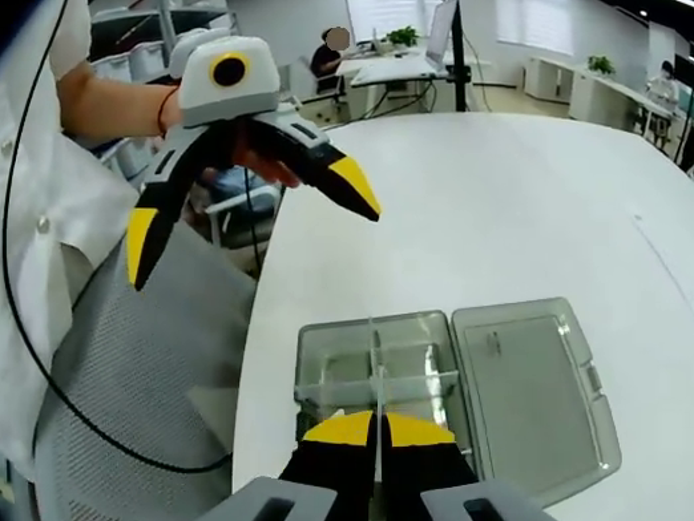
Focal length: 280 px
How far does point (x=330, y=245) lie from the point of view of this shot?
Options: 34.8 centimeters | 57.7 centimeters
34.8 centimeters
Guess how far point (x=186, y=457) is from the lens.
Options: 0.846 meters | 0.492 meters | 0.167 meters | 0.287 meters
0.167 meters
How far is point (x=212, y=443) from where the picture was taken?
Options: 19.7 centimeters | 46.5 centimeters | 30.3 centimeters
19.7 centimeters
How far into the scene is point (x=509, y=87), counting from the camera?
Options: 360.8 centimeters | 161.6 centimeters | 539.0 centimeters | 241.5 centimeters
360.8 centimeters
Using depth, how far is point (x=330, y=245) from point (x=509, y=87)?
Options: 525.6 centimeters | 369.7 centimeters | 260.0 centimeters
525.6 centimeters
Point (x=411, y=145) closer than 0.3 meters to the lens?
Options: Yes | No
No
